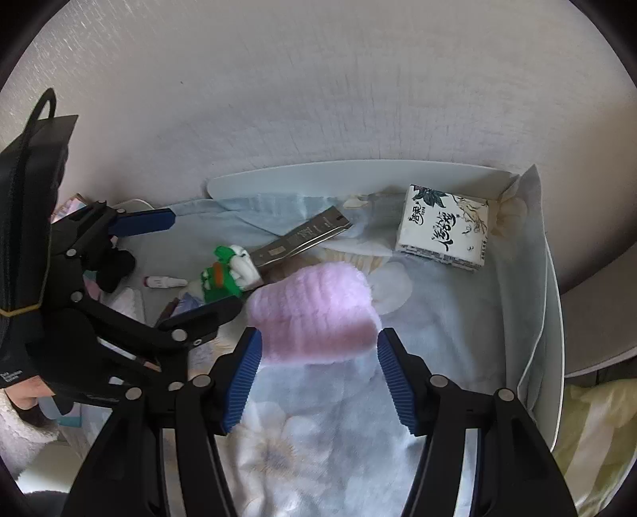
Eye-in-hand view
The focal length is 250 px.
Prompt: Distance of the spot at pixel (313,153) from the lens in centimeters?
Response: About 15.9 cm.

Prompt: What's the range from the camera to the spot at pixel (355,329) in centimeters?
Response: Around 12.3 cm.

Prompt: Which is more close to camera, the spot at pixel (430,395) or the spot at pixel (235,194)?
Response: The spot at pixel (430,395) sits closer.

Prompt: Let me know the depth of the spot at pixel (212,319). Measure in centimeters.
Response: The depth is 12.5 cm.

